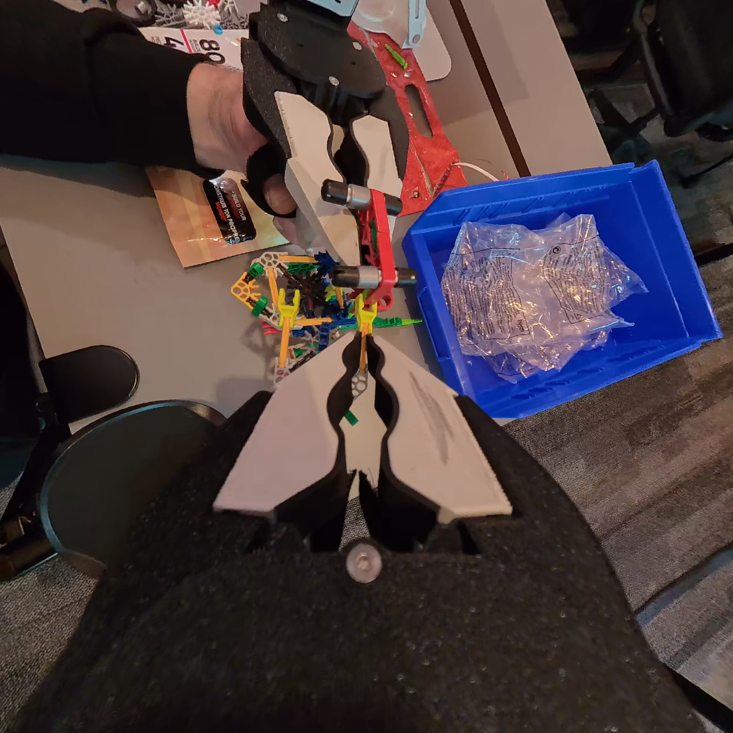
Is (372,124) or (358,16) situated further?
(358,16)

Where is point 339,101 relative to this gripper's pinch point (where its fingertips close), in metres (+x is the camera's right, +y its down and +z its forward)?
(-0.016, -0.134, 0.020)

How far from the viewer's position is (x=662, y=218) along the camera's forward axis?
351mm

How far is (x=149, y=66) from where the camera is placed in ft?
0.718

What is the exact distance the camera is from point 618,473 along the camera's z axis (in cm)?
128.2

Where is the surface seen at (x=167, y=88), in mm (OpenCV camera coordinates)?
(-143, -200, 222)

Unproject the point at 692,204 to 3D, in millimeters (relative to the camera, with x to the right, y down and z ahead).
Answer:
(1683, -834, 1587)

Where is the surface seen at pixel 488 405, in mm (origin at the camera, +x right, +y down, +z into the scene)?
(125, 40, 314)

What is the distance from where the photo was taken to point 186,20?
0.341 m

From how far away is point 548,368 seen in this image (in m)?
0.338

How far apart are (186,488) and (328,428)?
34mm

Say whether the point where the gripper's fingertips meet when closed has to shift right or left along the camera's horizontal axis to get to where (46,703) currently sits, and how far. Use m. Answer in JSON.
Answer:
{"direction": "left", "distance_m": 0.043}

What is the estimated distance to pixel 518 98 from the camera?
447mm

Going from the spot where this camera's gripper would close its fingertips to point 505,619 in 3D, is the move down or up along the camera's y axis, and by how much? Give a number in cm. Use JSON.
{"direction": "down", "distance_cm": 5.2}

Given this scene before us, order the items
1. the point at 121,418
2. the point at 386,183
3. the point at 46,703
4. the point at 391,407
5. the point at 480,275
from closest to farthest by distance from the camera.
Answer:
the point at 46,703
the point at 391,407
the point at 386,183
the point at 121,418
the point at 480,275

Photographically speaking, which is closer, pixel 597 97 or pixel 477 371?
pixel 477 371

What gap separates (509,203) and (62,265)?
1.454 feet

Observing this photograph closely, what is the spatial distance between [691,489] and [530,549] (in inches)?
77.85

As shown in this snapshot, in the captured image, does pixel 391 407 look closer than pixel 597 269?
Yes

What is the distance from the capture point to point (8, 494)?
821mm

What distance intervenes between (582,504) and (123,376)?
1538mm

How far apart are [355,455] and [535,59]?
2.079 feet

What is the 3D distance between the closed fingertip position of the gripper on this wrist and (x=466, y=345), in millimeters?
220

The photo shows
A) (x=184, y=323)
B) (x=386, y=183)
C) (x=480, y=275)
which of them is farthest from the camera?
(x=480, y=275)

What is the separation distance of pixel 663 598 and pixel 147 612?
1934 mm

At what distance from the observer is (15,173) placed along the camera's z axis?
0.944ft

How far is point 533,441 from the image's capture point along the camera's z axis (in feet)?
3.990
